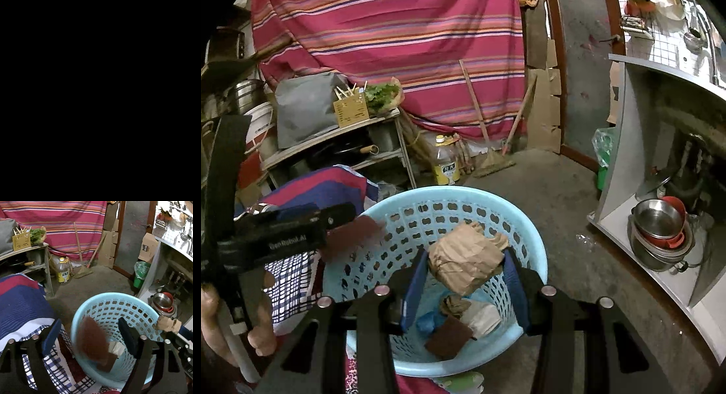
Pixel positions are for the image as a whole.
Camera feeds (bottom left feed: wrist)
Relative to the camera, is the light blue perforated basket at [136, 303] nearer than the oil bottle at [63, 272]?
Yes
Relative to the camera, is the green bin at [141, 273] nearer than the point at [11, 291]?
No
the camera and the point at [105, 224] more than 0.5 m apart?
Yes
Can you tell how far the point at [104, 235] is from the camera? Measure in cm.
About 132.4 cm
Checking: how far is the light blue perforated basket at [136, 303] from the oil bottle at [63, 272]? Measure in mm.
About 924 mm
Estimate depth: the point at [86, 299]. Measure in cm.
About 99.3 cm
